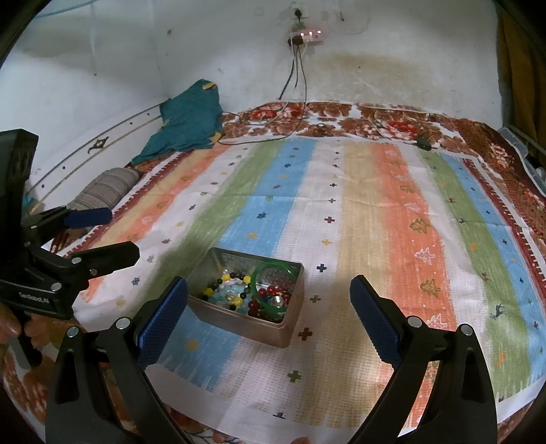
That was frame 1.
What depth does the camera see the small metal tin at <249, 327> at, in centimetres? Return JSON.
{"answer_cm": 21.7}
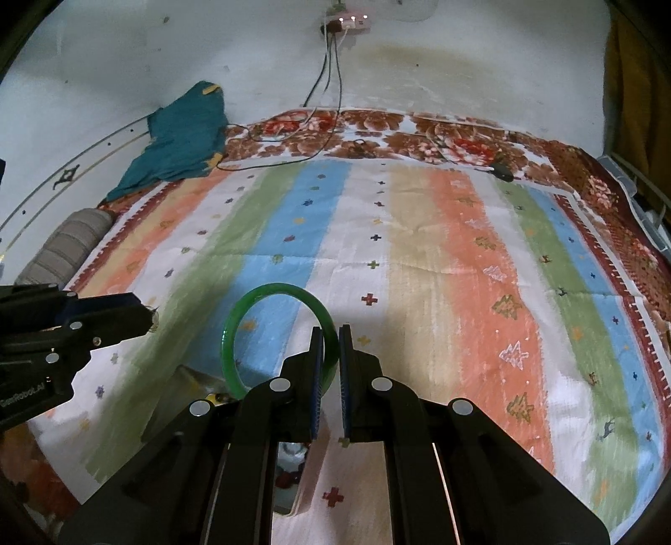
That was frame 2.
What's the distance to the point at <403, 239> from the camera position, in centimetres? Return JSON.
{"answer_cm": 39.5}
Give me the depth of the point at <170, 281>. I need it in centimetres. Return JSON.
{"answer_cm": 35.8}
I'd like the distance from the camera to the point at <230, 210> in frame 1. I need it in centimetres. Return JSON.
{"answer_cm": 47.1}
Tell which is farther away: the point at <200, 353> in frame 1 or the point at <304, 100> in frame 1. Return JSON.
{"answer": "point at <304, 100> in frame 1"}
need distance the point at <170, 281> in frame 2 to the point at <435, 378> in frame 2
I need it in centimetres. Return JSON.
{"answer_cm": 40.1}
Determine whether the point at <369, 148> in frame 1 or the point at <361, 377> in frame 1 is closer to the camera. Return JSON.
{"answer": "point at <361, 377> in frame 1"}
